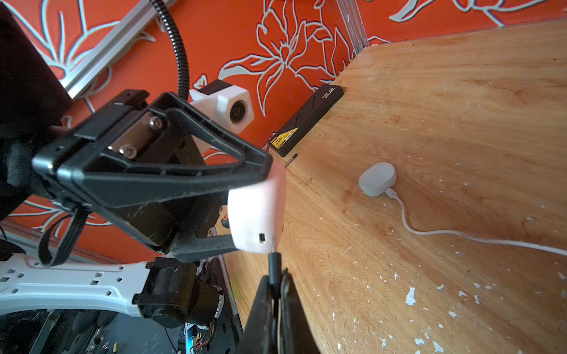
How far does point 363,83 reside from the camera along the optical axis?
0.551 meters

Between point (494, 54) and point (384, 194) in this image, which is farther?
point (494, 54)

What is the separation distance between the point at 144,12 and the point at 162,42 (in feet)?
0.187

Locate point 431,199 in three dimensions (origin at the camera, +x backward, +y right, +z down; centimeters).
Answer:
(-28.5, 22.2, 3.7)

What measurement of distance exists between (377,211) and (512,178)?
159 millimetres

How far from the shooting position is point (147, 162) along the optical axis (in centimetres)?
10.4

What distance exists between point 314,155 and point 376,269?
27.9cm

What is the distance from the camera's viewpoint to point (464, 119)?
0.324 m

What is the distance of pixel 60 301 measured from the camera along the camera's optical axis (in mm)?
267

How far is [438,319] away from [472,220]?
0.118 metres

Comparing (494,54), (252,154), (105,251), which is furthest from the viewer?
(105,251)

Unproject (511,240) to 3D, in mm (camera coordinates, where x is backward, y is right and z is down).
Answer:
(-215, 255, 69)

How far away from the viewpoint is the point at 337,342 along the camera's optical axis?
9.95 inches

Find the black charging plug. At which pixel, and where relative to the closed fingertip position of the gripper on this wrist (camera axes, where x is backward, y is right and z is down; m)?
[274, 260], offset (0.008, -0.002, -0.015)

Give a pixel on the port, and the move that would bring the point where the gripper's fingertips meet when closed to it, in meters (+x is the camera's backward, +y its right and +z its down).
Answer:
[262,238], offset (-0.010, -0.009, -0.018)

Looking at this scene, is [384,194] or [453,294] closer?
[453,294]

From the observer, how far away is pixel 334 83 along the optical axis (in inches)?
25.26

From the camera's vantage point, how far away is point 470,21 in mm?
434

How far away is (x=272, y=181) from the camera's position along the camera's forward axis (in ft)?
0.326
